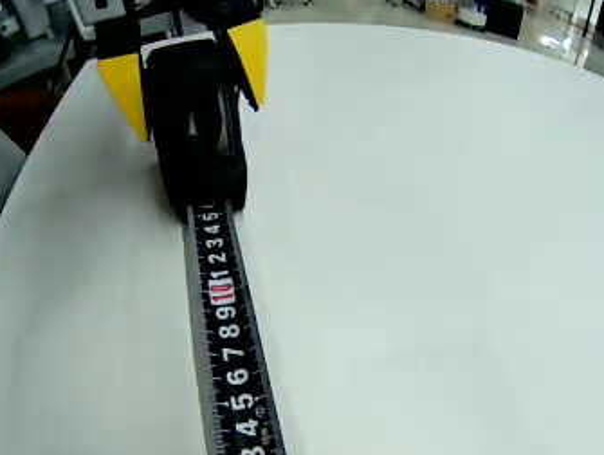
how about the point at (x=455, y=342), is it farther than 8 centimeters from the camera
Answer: Yes
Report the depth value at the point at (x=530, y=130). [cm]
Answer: Looks like 33.3 centimeters.
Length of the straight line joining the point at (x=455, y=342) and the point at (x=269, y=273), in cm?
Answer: The distance is about 9.4 centimeters.
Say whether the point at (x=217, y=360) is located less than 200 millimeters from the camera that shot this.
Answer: Yes
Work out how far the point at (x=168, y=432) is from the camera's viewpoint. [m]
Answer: About 0.123 meters.
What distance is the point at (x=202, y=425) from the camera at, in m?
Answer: It's 0.127 meters away.
